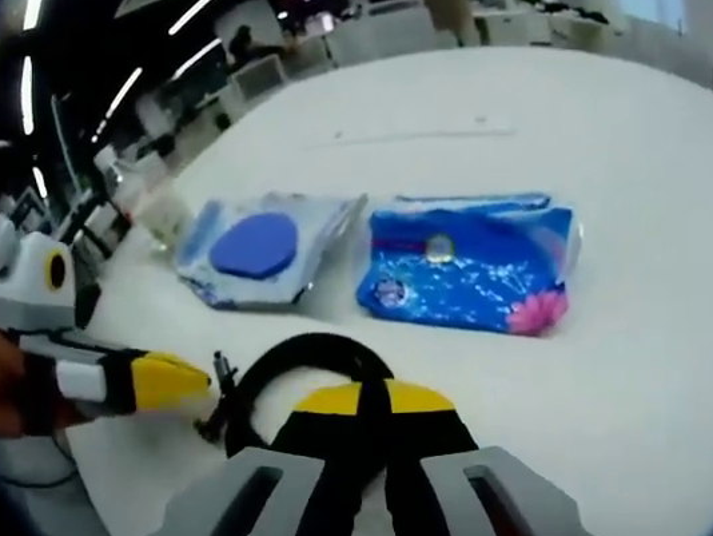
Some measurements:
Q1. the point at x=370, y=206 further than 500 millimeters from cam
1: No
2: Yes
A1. 1

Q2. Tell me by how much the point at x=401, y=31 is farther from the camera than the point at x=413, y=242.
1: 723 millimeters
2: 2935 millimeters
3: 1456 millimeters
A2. 1

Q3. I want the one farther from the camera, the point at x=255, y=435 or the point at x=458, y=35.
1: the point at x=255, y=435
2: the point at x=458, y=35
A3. 2

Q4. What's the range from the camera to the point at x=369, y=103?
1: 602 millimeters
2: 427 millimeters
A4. 2

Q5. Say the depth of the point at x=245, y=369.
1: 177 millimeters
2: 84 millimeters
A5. 1

